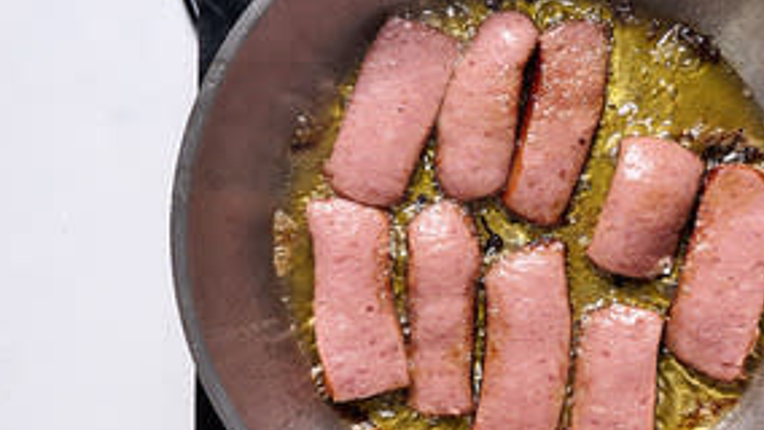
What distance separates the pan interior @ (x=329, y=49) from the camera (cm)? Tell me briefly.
In this image, the depth of the pan interior @ (x=329, y=49) is roughly 67.0cm.
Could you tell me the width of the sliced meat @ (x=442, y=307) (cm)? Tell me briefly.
The physical width of the sliced meat @ (x=442, y=307) comes out to 2.8cm.
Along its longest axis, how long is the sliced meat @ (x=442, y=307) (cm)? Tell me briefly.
The estimate for the length of the sliced meat @ (x=442, y=307) is 8.4cm.
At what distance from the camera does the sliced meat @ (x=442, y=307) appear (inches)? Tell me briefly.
The distance from the camera to the sliced meat @ (x=442, y=307) is 26.5in.
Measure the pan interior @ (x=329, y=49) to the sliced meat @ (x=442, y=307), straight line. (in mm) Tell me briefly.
As the crow flies, the pan interior @ (x=329, y=49) to the sliced meat @ (x=442, y=307) is 110mm.
